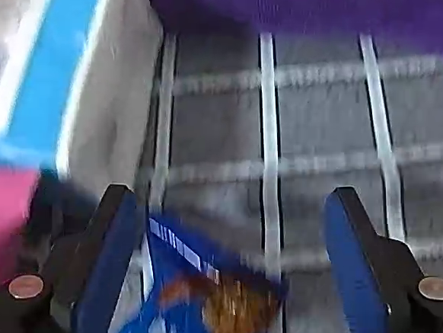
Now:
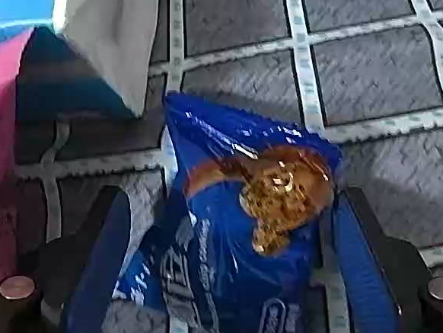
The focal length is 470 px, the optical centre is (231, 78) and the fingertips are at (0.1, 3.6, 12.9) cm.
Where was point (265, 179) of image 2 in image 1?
[224, 298]
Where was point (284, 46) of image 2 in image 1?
[255, 173]
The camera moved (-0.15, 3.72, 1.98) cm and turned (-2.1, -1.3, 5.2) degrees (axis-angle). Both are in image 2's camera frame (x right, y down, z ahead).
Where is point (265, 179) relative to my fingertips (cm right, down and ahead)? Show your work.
Match in image 1: (224, 298)
Lens distortion: too large to triangulate
Estimated depth ≈ 11.3 cm
Right of the camera = (x - centre x) · depth / focal length = (265 - 231) · 11.3 / 470 = 0.8 cm
Down from the camera = (y - centre y) · depth / focal length = (179 - 78) · 11.3 / 470 = 2.4 cm
From the fingertips = (right, down, depth) - fingertips = (0.8, 2.4, 11.3) - (0.1, 3.6, 12.9) = (0.7, -1.2, -1.6) cm
Is that point where the fingertips would close? maybe
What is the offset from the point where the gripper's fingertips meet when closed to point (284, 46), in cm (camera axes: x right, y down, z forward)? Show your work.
Match in image 1: (255, 173)
Lens distortion: small
Without the rotation = (255, 173) rotated by (2.1, 1.3, -5.2) degrees = (273, 152)
Parallax in y = 152 - 46 = 106 px
Pixels from centre = 152 - 78 = 74 px
Depth = (focal length · move down - pixels from centre · move ahead) / parallax = (470 · 3.72 - 74 · 1.98) / 106 = (1748.4 - 146.52) / 106 = 1601.88 / 106 = 15.1 cm
Right of the camera = (x - centre x) · depth / focal length = (284 - 231) · 15.1 / 470 = 1.7 cm
Down from the camera = (y - centre y) · depth / focal length = (46 - 78) · 15.1 / 470 = -1.0 cm
From the fingertips = (right, down, depth) - fingertips = (1.7, -1.0, 15.1) - (0.1, 3.6, 12.9) = (1.6, -4.6, 2.2) cm
Is that point where the fingertips would close? no
